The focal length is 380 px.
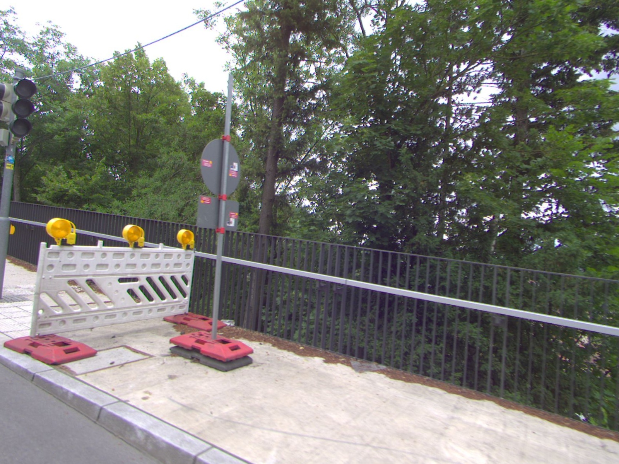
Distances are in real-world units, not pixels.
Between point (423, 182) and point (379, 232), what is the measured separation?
122cm

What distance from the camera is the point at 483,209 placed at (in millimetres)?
6822

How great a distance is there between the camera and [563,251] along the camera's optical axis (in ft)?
19.9

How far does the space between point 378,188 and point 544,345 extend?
389cm

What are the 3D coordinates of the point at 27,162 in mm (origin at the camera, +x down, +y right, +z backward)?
(-3480, -14829, -20395)

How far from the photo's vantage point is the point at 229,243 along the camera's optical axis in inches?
237

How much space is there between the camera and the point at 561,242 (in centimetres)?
709

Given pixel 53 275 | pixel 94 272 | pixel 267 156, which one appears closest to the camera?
pixel 53 275

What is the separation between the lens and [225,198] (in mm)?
4216

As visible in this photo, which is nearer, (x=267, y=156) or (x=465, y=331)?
(x=465, y=331)

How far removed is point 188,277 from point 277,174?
16.7 feet

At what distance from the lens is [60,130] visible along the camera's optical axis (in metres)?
17.3

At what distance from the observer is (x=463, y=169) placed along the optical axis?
22.8 ft

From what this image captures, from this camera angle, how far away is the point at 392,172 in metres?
6.96

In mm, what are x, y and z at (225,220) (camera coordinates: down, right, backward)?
(-122, -935, -4294)

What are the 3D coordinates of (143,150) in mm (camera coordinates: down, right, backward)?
(-3750, -7967, -18609)

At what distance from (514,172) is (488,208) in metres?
2.72

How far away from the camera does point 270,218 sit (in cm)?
976

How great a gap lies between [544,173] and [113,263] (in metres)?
8.73

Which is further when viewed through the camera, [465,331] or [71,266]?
[465,331]

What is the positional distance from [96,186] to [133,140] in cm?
274

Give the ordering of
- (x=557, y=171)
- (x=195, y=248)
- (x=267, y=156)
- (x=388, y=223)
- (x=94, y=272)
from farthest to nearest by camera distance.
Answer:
(x=267, y=156) > (x=557, y=171) > (x=388, y=223) > (x=195, y=248) > (x=94, y=272)
